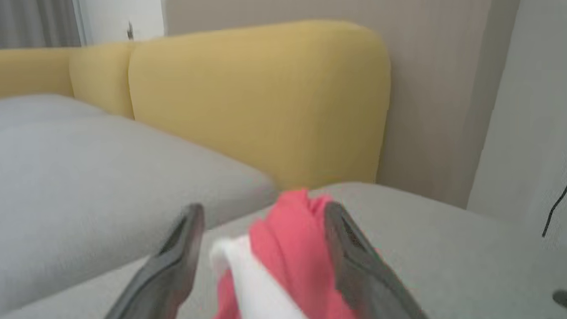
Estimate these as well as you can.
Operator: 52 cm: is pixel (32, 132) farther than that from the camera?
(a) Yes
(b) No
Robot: a
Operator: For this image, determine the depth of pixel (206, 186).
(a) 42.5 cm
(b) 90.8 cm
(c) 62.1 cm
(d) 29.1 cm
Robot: c
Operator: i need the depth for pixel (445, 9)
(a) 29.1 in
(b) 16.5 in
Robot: a
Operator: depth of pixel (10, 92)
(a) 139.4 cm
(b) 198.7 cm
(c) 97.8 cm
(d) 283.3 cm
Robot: b
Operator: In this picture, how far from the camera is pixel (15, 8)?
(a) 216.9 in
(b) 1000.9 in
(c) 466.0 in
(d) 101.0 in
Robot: d
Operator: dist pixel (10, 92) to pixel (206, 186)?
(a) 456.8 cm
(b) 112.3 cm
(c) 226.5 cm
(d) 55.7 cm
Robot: c
